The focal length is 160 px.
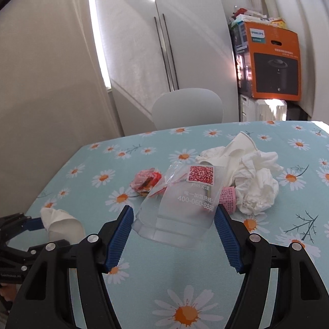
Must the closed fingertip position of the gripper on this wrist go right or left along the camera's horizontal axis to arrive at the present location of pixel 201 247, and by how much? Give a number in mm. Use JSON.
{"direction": "right", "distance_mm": 36}

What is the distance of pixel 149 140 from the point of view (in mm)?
446

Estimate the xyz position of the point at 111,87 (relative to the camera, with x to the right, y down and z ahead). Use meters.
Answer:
(-0.439, -0.627, 1.111)

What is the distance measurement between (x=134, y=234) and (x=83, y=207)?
133mm

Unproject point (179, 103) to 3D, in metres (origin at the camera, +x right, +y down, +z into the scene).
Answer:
(0.081, -0.334, 0.804)

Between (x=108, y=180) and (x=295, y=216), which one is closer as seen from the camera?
(x=295, y=216)

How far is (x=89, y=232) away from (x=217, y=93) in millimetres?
1189

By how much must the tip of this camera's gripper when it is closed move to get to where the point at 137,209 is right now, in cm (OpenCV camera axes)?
(-5.0, 3.0, 10.8)

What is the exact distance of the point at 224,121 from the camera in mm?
1179

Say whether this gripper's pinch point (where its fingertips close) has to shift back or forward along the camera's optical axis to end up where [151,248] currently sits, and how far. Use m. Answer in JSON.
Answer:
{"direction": "forward", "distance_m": 0.045}

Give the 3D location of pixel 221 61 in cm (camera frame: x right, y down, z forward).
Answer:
(41.1, -76.9, 91.3)

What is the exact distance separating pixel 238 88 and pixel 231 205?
117.0 cm

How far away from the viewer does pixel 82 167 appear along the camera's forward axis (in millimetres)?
402

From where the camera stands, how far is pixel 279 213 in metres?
0.165

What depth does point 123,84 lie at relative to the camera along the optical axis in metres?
1.093

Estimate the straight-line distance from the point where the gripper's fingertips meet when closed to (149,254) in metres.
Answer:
0.083

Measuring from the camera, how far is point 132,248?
17.8cm

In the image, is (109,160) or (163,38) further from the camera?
(163,38)

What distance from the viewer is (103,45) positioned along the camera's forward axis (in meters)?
0.904

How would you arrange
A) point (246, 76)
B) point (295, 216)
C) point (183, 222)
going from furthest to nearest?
1. point (246, 76)
2. point (295, 216)
3. point (183, 222)

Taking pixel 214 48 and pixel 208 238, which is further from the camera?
pixel 214 48

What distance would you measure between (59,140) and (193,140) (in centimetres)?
43.5

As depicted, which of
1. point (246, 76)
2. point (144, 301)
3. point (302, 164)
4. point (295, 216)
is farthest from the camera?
point (246, 76)

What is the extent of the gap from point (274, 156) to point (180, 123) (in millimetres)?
691

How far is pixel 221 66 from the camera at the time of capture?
0.934 meters

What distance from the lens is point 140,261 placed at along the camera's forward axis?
159 mm

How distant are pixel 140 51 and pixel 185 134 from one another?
3.079ft
